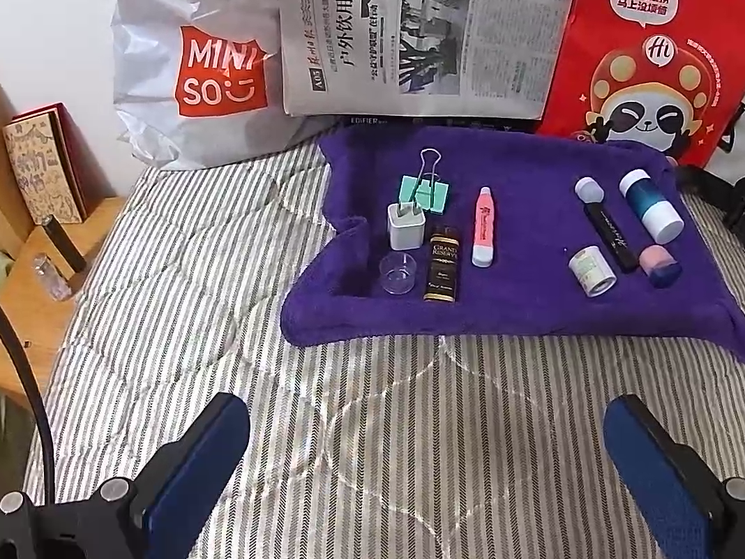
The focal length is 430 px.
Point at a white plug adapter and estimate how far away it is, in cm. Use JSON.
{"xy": [403, 223], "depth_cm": 32.9}
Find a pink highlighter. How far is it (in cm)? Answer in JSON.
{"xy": [485, 227], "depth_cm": 35.4}
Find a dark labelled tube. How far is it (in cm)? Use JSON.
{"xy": [441, 264], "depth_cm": 33.0}
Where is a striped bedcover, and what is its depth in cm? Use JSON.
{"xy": [434, 488], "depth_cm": 24.2}
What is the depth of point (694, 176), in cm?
43.2
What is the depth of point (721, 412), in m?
0.28
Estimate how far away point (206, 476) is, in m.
0.08
